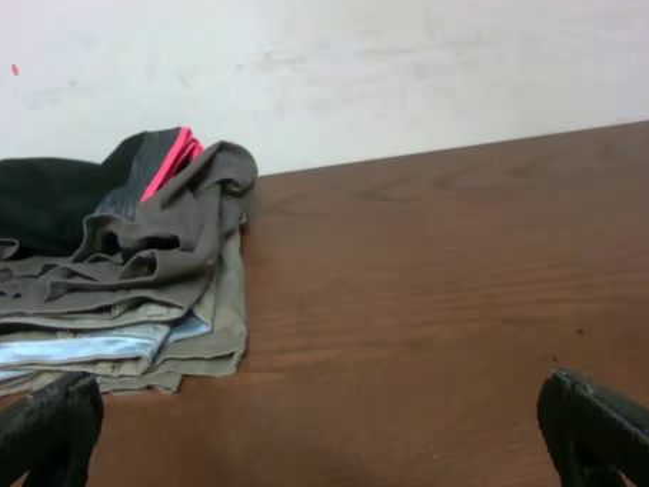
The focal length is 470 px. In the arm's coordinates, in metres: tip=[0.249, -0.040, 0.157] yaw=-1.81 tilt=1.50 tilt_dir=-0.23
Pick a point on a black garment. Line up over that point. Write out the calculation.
Black garment: at (25, 200)
Spot straight below the gripper: below the picture
Error right in the picture ≈ -0.262 m
Error up in the picture ≈ 0.289 m
Picture right, in the arm's axes = (cos(yaw), sin(yaw)) = (cos(-1.81), sin(-1.81)) = (-0.237, -0.972)
Picture up, in the arm's axes = (-sin(yaw), cos(yaw)) = (0.972, -0.237)
Move = error right · picture right + error up · picture up = -0.262 · (-0.237, -0.972) + 0.289 · (0.972, -0.237) = (0.343, 0.186) m
New position = tip + move = (0.249, -0.040) + (0.343, 0.186) = (0.592, 0.146) m
Distance to move = √(0.343² + 0.186²) = 0.390 m
Lined up already (within 0.02 m)? 0.390 ≥ 0.02, so no
